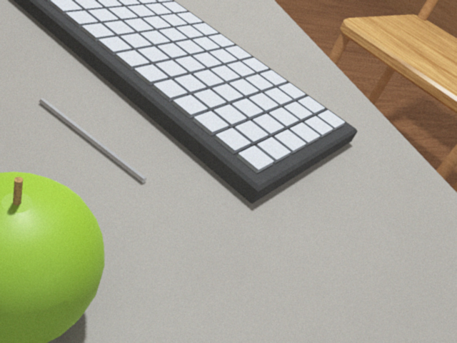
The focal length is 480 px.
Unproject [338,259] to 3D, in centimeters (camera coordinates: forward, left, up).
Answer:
(27.0, -6.2, -4.9)

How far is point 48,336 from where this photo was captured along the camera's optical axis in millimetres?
158

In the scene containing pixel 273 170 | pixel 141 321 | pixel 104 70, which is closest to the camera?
pixel 141 321

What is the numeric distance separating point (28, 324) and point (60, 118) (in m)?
0.16

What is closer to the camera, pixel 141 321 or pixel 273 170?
pixel 141 321

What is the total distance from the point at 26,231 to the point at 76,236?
16 millimetres

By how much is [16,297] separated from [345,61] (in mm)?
2250

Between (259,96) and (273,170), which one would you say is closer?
(273,170)

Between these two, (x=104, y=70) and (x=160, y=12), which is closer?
(x=104, y=70)

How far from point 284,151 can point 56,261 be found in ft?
0.59

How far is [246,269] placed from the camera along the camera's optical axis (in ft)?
0.79

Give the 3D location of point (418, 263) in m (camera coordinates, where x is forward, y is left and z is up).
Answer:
(0.289, -0.114, -0.055)

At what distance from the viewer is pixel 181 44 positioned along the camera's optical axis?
1.202 feet

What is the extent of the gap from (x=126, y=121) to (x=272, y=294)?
14.1 centimetres

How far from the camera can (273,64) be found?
434 mm

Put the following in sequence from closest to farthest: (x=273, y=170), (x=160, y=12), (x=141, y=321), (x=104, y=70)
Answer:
1. (x=141, y=321)
2. (x=273, y=170)
3. (x=104, y=70)
4. (x=160, y=12)

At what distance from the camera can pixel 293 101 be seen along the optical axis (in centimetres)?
36.2

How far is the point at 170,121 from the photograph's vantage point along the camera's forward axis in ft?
0.98

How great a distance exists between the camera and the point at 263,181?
0.909 ft

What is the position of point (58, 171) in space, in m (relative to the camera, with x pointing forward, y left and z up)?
(0.251, 0.088, 0.000)

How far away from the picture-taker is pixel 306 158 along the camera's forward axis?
0.31 metres

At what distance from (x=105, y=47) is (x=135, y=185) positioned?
12.0 centimetres

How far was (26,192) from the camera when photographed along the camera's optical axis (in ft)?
0.52
